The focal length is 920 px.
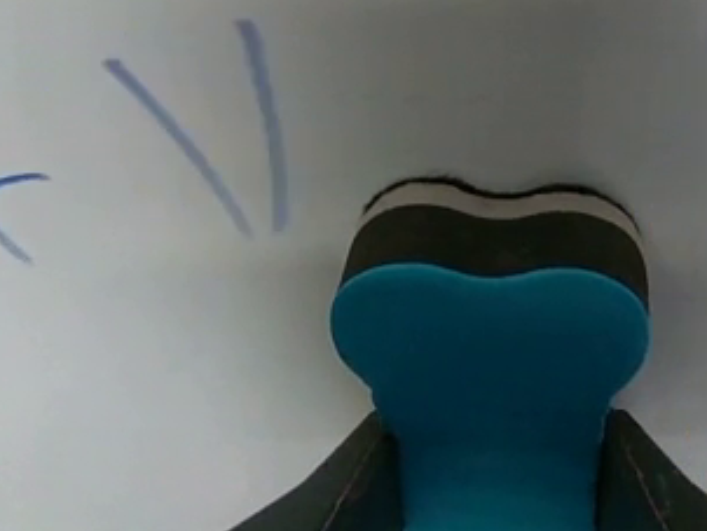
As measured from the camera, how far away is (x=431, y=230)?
13.0 centimetres

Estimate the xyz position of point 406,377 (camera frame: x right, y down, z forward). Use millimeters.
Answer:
(8, 16, 132)

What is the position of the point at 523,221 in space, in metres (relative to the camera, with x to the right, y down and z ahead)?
(0.024, -0.006, 0.130)

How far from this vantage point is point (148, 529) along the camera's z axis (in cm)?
19.3

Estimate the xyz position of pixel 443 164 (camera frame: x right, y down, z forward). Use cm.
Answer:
(1.4, -1.5, 13.8)

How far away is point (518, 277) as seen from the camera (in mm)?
121

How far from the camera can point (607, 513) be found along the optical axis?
4.88 inches

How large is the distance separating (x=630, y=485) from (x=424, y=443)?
0.037 m

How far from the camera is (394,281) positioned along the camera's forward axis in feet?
0.409

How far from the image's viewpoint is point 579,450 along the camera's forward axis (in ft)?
0.433

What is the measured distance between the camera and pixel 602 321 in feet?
0.398

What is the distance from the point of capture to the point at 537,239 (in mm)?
125

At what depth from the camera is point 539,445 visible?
0.133m
